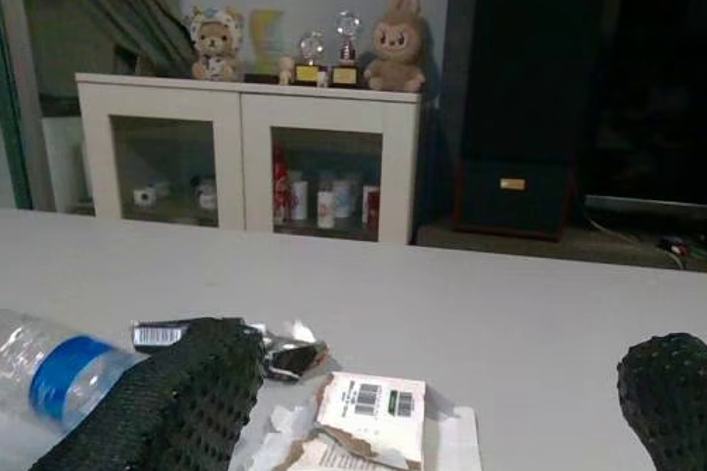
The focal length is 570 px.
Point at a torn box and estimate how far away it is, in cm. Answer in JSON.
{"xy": [334, 460], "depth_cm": 26.7}
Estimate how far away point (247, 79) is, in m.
1.33
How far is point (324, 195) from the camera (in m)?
1.20
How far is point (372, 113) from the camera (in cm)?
108.1
